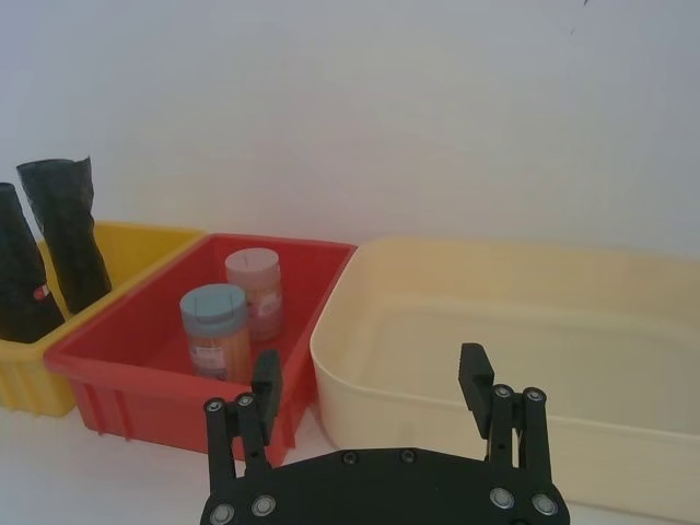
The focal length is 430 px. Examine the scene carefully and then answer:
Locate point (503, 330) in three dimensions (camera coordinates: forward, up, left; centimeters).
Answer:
(43.7, -6.9, -15.4)

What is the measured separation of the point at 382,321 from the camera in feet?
1.485

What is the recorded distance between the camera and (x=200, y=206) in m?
0.566

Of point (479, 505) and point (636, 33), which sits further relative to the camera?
point (636, 33)

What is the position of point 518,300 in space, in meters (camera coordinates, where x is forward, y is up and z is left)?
(0.461, -0.040, -0.180)

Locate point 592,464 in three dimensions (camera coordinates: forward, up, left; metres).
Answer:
(0.249, -0.118, -0.140)

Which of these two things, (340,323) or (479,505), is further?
(340,323)

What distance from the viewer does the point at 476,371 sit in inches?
6.15

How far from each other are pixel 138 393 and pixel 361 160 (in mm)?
335

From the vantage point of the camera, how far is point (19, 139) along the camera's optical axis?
57.8cm

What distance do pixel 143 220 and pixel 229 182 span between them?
5.84 inches

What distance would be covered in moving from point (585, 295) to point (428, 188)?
0.667 feet

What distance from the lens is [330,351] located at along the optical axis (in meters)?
0.346

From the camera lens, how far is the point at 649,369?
1.274ft

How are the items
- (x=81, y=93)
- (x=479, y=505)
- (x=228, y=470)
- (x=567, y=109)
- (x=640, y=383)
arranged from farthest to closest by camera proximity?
1. (x=81, y=93)
2. (x=567, y=109)
3. (x=640, y=383)
4. (x=228, y=470)
5. (x=479, y=505)

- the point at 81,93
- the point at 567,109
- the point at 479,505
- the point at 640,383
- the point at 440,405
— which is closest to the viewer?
the point at 479,505

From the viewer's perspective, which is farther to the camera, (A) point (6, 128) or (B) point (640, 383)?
(A) point (6, 128)

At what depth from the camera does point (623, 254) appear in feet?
1.405

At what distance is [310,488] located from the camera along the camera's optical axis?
10.5cm

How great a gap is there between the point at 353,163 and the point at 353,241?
0.096 metres

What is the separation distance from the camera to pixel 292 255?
1.556 feet

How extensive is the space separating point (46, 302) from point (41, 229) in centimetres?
10.2

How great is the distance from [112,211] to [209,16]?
0.299 m
